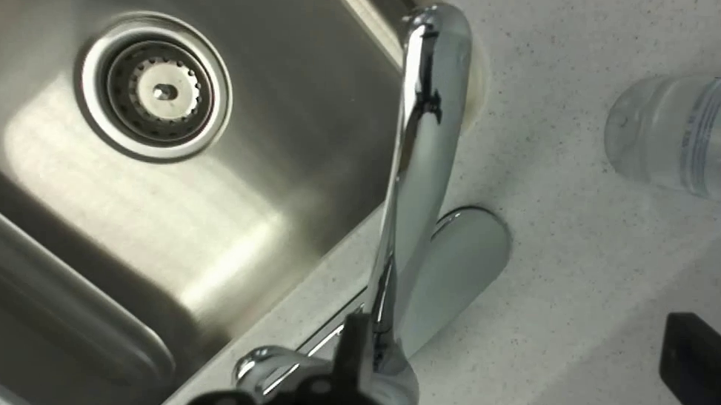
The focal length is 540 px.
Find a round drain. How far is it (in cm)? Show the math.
Position in the image: (152, 78)
Edges: (90, 121), (218, 58)
Span in pixels = sqrt((218 - 90)^2 + (121 - 58)^2) = 143 px
Real span ≈ 11.8 cm
Distance = focal length * real span / span in pixels = 540 * 11.8 / 143 = 44.6 cm
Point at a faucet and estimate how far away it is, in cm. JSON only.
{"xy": [439, 41], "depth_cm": 20.0}
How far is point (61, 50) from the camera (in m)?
0.433
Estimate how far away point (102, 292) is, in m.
0.474
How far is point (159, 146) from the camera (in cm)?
47.3
